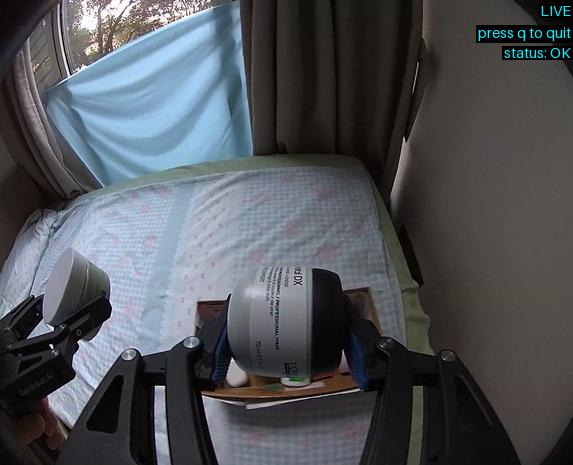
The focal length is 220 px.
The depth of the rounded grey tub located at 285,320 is eight centimetres.
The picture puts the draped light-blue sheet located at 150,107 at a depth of seventy centimetres.
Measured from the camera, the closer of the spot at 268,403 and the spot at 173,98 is the spot at 268,403.
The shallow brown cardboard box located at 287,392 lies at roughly twenty-eight centimetres from the camera.
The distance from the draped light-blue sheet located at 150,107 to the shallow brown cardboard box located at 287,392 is one hundred nine centimetres.
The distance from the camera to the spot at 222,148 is ninety-two centimetres.
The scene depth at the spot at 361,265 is forty-eight centimetres.
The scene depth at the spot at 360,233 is fifty-three centimetres.
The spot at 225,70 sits sixty-two centimetres from the camera.
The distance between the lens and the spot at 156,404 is thirty-one centimetres.
